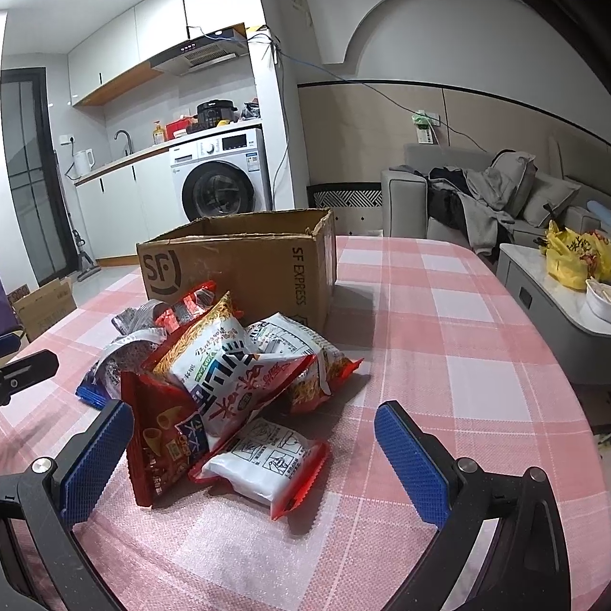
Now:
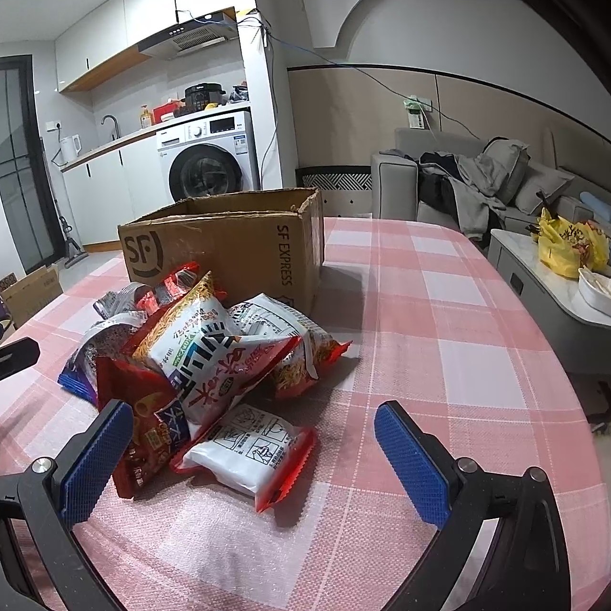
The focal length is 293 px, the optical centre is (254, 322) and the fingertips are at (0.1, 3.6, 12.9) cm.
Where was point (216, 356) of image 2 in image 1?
[236, 373]
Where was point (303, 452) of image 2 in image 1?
[316, 463]
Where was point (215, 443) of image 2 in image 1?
[233, 454]
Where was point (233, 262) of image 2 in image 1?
[250, 282]
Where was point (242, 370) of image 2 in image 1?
[260, 386]
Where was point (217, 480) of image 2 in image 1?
[234, 489]
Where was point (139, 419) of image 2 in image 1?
[160, 431]
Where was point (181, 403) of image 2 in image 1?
[201, 416]
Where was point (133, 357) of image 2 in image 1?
[154, 372]
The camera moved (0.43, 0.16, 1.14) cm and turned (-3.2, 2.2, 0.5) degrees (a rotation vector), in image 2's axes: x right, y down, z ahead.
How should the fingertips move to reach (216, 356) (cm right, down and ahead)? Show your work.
Match in image 1: (236, 373)
Lens distortion: small
With the camera's turn undone = (236, 373) rotated by (3.2, -2.2, -0.5) degrees = (225, 357)
Shift in x = 225 − 216 = 9 px, too small to triangulate
Estimated depth ≈ 16.6 cm
Right of the camera = (x − centre x) × depth ÷ focal length = (216 − 254) × 16.6 ÷ 293 = -2.2 cm
Down from the camera = (y − centre y) × depth ÷ focal length = (356 − 322) × 16.6 ÷ 293 = 1.9 cm
Offset = (right, down, depth) − fingertips = (-2.2, 1.9, 16.6) − (0.1, 3.6, 12.9) = (-2.3, -1.7, 3.7) cm
Between the fingers? no
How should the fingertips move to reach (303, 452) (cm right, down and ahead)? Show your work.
Match in image 1: (316, 463)
Lens distortion: too large to triangulate
Estimated depth ≈ 17.3 cm
Right of the camera ≈ 3.1 cm
Down from the camera ≈ 8.3 cm
Offset = (right, down, depth) − fingertips = (3.1, 8.3, 17.3) − (0.1, 3.6, 12.9) = (3.0, 4.7, 4.4) cm
Between the fingers? no
